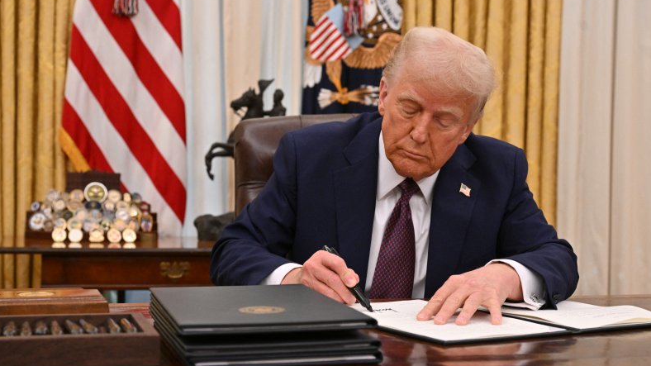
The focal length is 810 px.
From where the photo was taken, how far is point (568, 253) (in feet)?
6.80

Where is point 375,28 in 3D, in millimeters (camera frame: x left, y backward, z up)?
(-262, -4261, 811)

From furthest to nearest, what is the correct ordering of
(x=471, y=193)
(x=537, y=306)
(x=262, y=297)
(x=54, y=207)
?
(x=54, y=207) > (x=471, y=193) > (x=537, y=306) > (x=262, y=297)

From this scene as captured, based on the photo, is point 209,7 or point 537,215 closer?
point 537,215

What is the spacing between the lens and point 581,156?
422cm

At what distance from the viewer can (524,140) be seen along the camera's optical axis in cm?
437

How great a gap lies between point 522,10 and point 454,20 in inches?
13.9

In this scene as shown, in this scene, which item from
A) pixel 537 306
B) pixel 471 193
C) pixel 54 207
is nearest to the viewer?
pixel 537 306

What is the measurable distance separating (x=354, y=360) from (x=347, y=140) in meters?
1.27

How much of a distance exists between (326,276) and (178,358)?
53 cm

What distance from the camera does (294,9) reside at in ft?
14.1

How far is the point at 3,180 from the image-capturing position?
394 cm

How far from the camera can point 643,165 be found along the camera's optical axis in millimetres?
3825

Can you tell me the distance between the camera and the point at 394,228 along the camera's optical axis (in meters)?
2.13

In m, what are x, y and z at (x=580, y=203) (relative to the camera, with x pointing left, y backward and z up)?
(-1.33, -4.23, -0.11)

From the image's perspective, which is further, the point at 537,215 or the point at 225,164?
the point at 225,164

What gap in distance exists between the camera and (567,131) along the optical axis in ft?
13.9

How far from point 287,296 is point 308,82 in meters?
3.07

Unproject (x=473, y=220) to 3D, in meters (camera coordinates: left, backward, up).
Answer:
(-0.40, -2.19, -0.10)

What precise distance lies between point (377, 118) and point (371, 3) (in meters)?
2.01

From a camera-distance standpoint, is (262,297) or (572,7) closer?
(262,297)

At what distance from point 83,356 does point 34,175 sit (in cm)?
325

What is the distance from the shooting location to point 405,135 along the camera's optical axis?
205cm
